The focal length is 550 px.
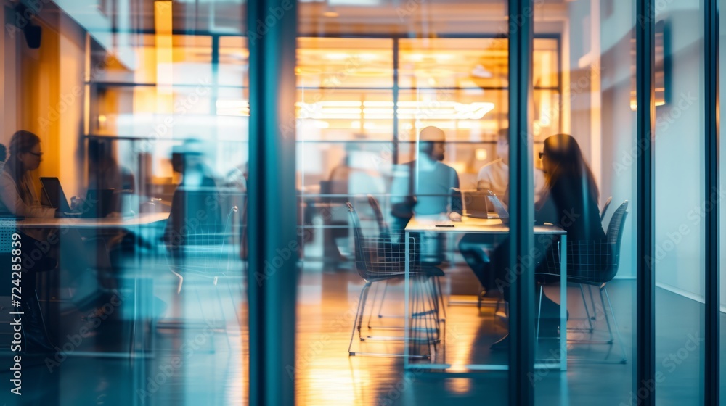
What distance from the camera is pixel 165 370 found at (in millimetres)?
2211

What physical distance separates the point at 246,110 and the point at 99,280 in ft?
3.11

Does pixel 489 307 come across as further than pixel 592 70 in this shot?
Yes

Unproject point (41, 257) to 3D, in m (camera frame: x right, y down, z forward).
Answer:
(-1.36, 0.23, 2.32)

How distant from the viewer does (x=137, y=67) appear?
7.35 feet

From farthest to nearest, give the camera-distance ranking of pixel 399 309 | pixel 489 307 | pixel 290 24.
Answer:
pixel 399 309 > pixel 489 307 > pixel 290 24

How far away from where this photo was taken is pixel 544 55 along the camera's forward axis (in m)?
2.26

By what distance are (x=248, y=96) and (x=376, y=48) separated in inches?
88.6

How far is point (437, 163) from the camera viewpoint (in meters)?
4.07

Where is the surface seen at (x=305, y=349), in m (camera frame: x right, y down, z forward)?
(-0.25, 0.64, 2.40)

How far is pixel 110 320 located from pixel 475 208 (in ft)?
6.62

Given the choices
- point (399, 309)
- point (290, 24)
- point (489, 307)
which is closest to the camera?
point (290, 24)

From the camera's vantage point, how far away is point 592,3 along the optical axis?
2.42 m

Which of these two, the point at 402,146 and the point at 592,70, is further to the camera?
the point at 402,146

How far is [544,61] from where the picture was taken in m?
2.28

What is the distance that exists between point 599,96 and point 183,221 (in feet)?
6.04

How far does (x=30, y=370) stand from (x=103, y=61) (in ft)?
4.30

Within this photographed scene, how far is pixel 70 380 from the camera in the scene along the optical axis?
7.64ft

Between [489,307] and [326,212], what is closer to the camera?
[489,307]

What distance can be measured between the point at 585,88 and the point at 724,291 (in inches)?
42.0

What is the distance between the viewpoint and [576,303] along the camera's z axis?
2.37 meters

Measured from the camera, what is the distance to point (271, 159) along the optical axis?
2109mm

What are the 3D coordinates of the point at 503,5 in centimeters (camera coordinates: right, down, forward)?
(58, -82, 228)
